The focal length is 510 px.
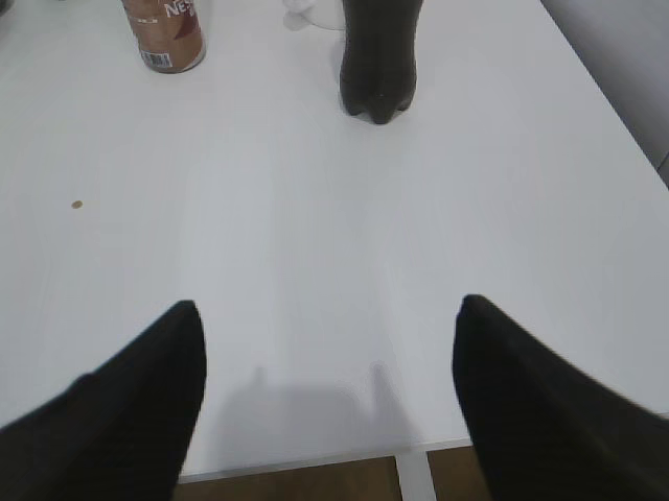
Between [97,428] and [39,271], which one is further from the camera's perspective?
[39,271]

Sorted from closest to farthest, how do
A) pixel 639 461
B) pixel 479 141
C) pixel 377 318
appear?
pixel 639 461, pixel 377 318, pixel 479 141

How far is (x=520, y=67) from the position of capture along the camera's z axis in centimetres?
46.0

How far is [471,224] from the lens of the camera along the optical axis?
360 mm

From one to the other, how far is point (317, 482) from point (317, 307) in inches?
3.92

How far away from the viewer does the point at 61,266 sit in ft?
1.12

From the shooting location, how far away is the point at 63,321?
0.32m

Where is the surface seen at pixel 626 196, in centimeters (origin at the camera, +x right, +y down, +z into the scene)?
(21.0, -2.5, 37.5)

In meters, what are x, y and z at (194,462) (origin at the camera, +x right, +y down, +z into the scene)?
(-0.075, 0.122, 0.272)

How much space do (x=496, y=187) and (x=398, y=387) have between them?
17.0 centimetres

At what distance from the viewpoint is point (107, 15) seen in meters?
0.51

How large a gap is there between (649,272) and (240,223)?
275 mm

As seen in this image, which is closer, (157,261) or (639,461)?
(639,461)

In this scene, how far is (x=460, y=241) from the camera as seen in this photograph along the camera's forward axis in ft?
1.16

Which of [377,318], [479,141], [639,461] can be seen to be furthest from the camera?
[479,141]

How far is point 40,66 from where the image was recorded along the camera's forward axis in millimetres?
464

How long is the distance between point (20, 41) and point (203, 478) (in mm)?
445

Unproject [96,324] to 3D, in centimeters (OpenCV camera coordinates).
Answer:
(-14.8, 5.7, 31.8)

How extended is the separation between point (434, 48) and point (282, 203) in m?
0.22

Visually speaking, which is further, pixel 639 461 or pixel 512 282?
pixel 512 282

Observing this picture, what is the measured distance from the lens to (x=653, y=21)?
438 millimetres

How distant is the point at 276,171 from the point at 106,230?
0.13 metres

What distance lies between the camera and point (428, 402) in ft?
0.95
